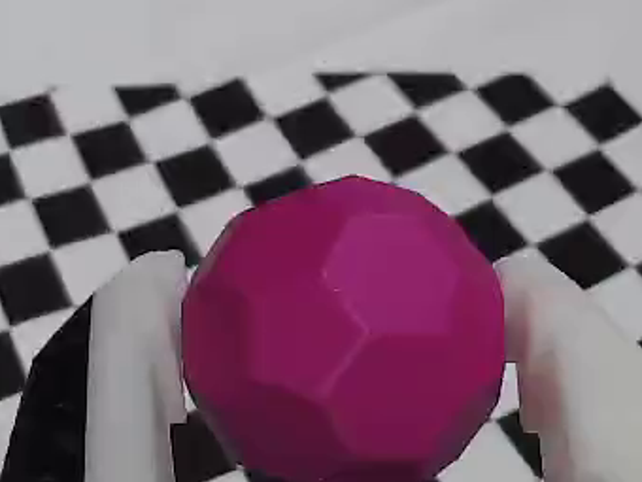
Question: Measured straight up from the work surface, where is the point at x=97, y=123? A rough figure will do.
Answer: approximately 0mm

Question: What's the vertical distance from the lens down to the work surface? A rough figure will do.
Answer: approximately 234mm

